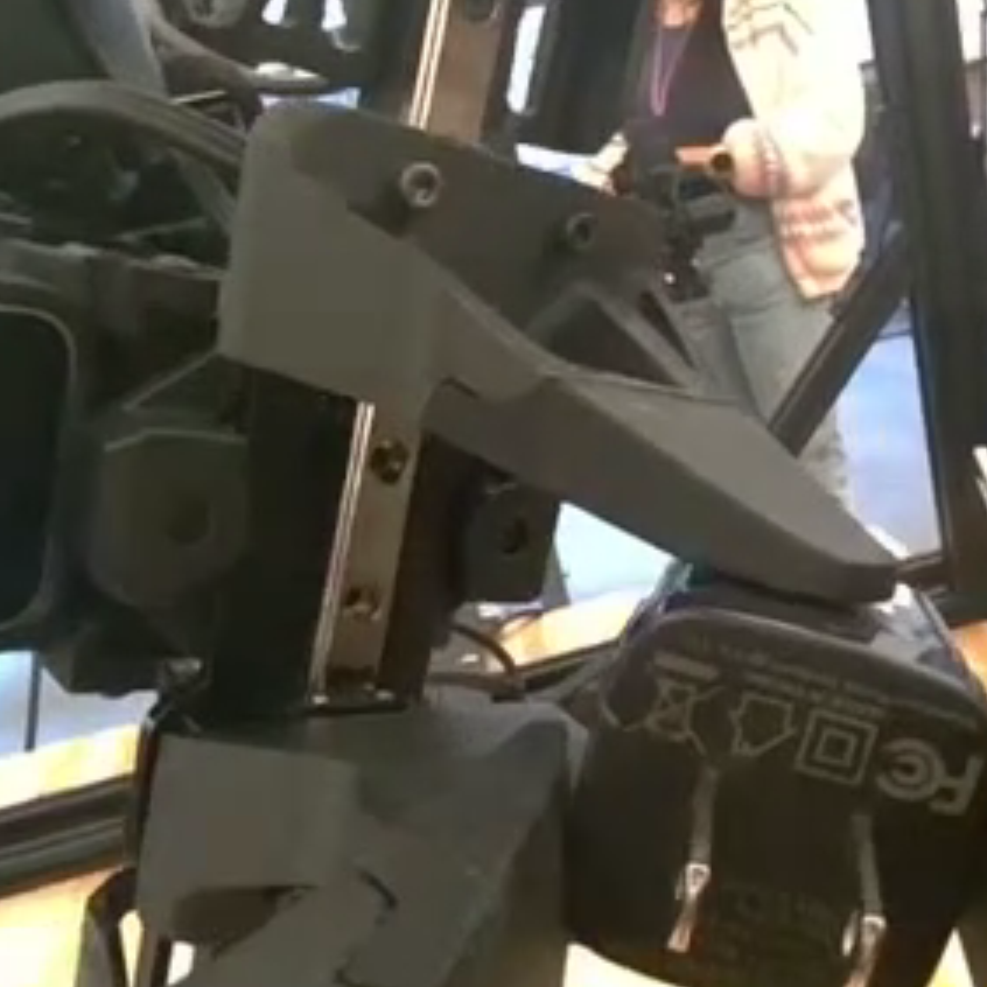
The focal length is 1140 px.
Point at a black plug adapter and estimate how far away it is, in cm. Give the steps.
Pixel: (782, 792)
Opposite edges: (587, 755), (982, 864)
Size in the image = √((982 − 587)² + (864 − 755)²) = 410 px
Real size ≈ 3.3 cm
Distance = focal length × real size ÷ size in the image = 1140 × 3.3 ÷ 410 = 9.2 cm
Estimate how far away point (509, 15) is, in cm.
15.0
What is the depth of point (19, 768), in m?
0.770
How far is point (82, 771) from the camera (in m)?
0.741
